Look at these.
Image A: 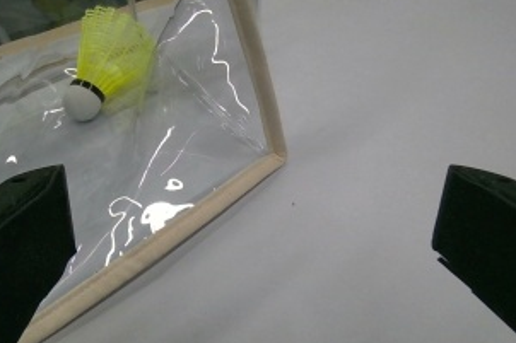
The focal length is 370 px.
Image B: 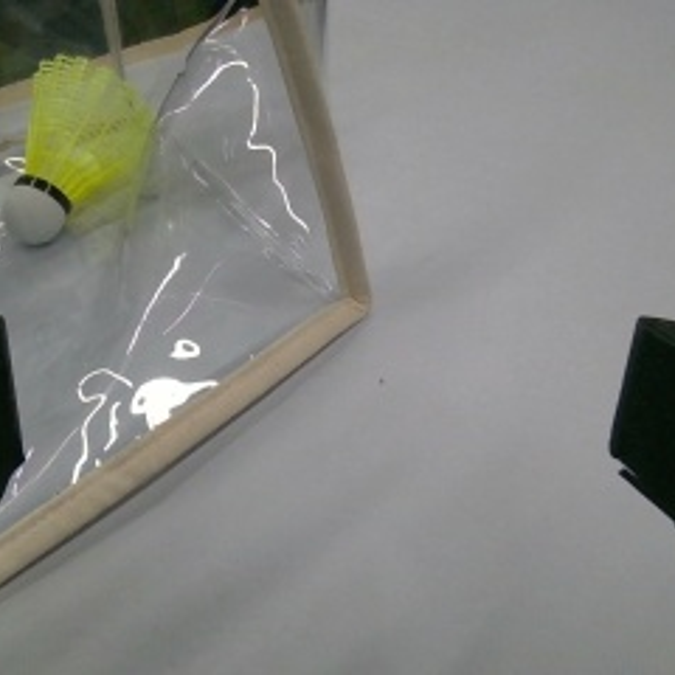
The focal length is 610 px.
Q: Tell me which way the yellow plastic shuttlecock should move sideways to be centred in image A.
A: right
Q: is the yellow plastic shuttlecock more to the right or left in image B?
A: left
